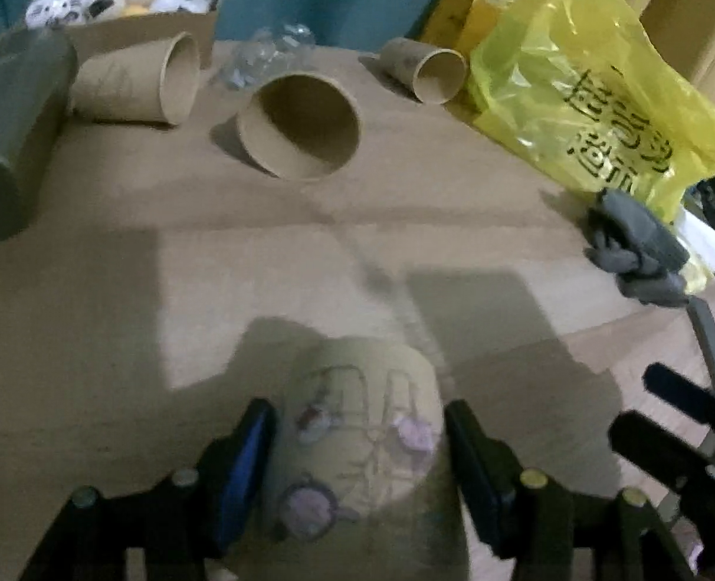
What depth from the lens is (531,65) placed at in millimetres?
298

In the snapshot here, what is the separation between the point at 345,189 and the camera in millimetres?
228

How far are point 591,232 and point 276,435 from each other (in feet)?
1.140

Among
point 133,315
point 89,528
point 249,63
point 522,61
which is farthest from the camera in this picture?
point 522,61

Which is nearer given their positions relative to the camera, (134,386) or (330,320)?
(134,386)

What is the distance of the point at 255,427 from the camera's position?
0.093m

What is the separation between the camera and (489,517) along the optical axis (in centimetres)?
6.6

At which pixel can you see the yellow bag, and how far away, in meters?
[593,97], 0.302 meters

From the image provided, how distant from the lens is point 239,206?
0.194m

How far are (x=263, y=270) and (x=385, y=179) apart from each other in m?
0.121

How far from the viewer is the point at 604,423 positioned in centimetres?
18.4

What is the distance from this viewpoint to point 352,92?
0.326m

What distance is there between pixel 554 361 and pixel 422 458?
15.5 cm

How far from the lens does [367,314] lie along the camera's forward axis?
17.7cm

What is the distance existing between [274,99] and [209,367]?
0.520 feet

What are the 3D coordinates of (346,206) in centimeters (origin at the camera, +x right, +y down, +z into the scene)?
(-0.7, -5.2, 21.9)

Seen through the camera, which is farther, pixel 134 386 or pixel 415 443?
pixel 134 386

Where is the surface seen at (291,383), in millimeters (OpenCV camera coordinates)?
(-21, 29, 108)
